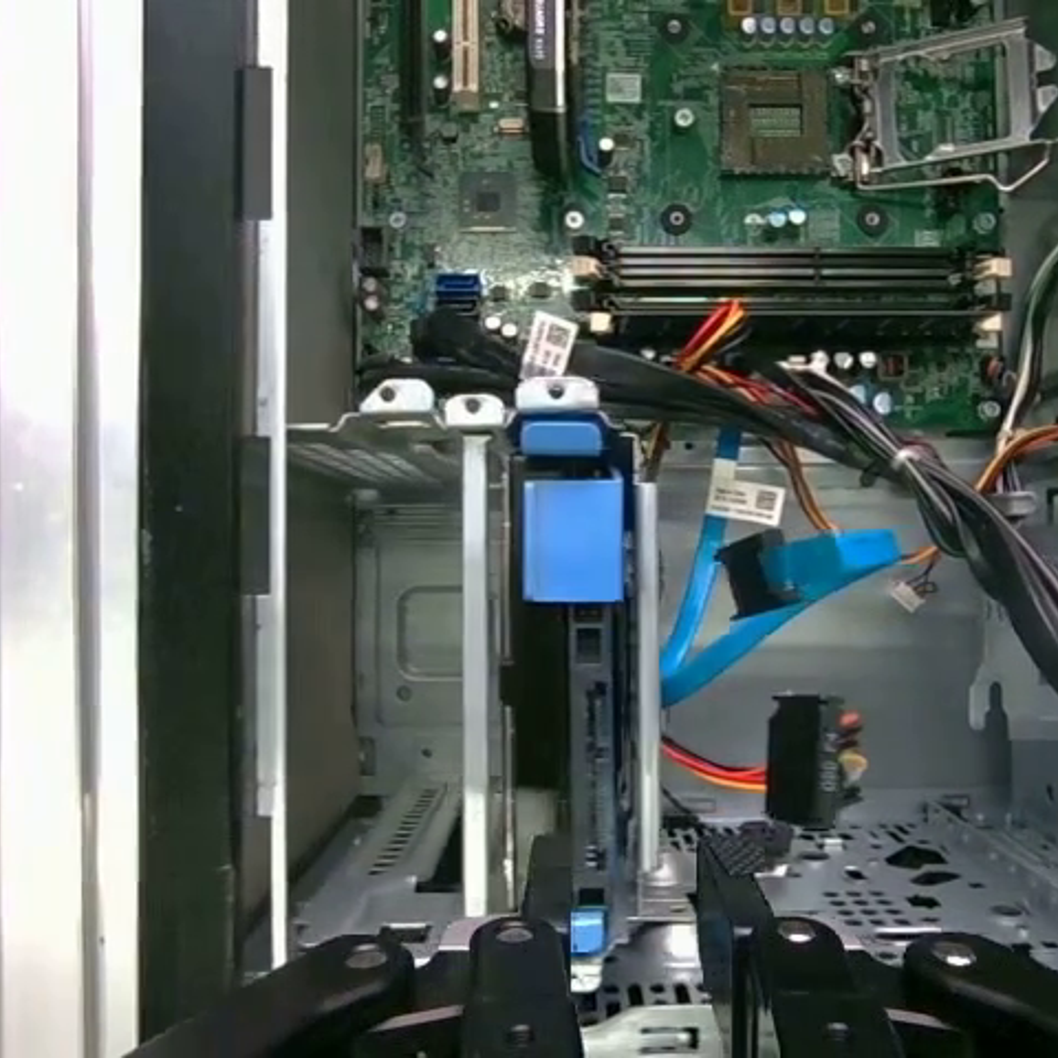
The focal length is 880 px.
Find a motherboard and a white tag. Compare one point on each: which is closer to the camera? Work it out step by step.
Motherboard: at (616, 166), depth ≈ 33.1 cm
White tag: at (743, 501), depth ≈ 28.8 cm
Compare the depths: 28.8 < 33.1
Closer to the camera: white tag
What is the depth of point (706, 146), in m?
0.332
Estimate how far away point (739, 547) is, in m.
0.161
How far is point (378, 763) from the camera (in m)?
0.336
